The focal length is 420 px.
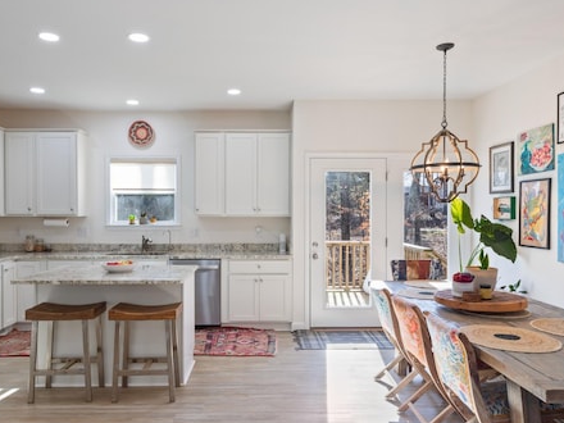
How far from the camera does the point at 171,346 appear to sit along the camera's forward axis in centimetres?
322

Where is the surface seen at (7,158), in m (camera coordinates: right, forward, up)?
(-3.50, 5.11, 0.67)

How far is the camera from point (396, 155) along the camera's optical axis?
525 centimetres

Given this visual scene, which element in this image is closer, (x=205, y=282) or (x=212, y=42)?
(x=212, y=42)

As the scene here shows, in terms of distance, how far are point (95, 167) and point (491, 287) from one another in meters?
4.85

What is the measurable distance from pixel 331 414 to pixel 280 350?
1417mm

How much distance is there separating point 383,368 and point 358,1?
9.82 feet

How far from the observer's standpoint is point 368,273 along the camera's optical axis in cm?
521

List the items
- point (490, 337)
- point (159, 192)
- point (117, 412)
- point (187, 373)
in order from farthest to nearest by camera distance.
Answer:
point (159, 192)
point (187, 373)
point (117, 412)
point (490, 337)

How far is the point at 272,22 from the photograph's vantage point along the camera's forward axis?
3.02 m

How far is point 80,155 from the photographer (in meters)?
5.26

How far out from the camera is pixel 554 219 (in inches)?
151

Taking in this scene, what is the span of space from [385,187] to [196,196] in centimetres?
237

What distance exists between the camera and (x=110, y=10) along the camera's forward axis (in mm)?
2786

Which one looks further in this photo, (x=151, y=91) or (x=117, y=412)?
(x=151, y=91)

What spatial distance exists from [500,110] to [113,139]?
4728 millimetres

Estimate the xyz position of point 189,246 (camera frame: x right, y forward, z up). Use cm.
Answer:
(-127, 563, -48)

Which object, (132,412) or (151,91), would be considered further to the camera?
(151,91)

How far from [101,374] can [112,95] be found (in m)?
3.11

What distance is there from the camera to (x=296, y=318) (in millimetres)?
5157

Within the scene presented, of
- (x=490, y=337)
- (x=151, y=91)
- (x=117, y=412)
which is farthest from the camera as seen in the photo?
(x=151, y=91)

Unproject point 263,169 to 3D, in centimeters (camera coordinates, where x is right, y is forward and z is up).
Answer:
(-25, 540, 53)

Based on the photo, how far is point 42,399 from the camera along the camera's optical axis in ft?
10.2
